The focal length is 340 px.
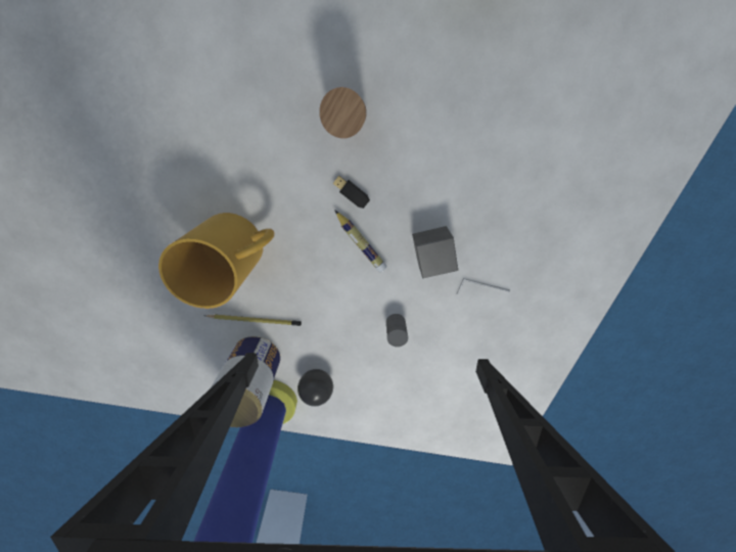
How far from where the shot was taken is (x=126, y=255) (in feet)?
1.51

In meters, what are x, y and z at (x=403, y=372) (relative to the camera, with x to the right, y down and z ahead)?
(0.057, 0.156, 0.548)

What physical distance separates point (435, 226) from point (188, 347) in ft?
1.37

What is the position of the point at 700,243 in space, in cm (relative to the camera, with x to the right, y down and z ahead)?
(108.6, -10.5, 110.5)

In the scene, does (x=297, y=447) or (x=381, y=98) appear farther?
(x=297, y=447)

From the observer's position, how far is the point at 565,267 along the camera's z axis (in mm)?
464

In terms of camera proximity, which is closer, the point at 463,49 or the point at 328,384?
the point at 463,49

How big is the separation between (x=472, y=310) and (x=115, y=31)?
0.53 metres

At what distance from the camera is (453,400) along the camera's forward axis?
0.57m

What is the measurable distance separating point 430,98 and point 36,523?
283.0 centimetres

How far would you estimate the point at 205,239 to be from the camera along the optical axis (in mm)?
350

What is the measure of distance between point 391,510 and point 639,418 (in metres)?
1.25

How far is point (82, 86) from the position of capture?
1.219ft

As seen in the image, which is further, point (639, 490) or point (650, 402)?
point (639, 490)

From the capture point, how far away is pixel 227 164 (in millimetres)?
407

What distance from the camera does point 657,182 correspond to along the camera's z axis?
1.355 feet

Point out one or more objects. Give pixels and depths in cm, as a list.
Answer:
- cylinder (342, 112): 30.5 cm
- pencil (256, 319): 49.7 cm
- marker (361, 242): 43.5 cm
- mug (205, 266): 44.2 cm
- block (435, 251): 40.6 cm
- hex key (480, 284): 47.3 cm

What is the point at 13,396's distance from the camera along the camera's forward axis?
1421mm
